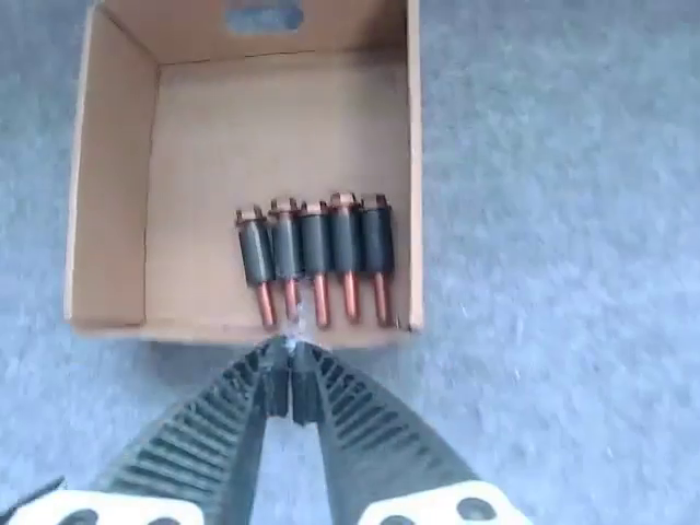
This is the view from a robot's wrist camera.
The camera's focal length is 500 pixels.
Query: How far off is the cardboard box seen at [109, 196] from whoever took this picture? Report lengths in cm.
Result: 29.1 cm
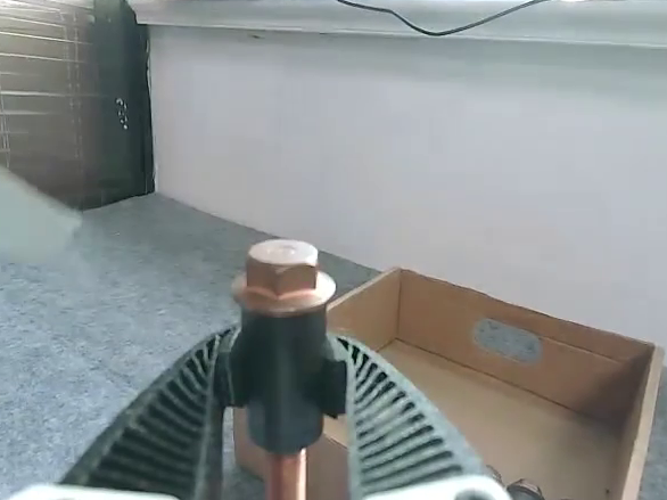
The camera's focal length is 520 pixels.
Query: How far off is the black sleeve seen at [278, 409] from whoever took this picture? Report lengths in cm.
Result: 11.3 cm
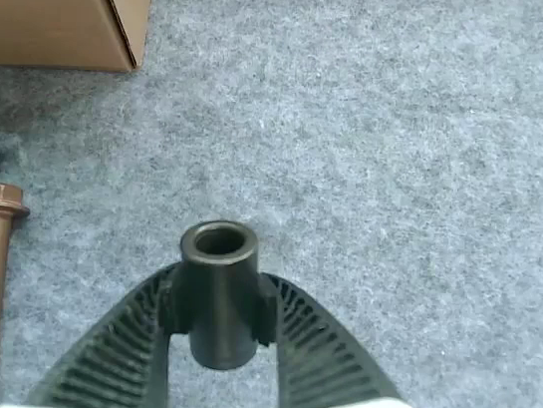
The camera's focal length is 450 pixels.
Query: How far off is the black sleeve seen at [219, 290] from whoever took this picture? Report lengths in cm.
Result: 10.4 cm
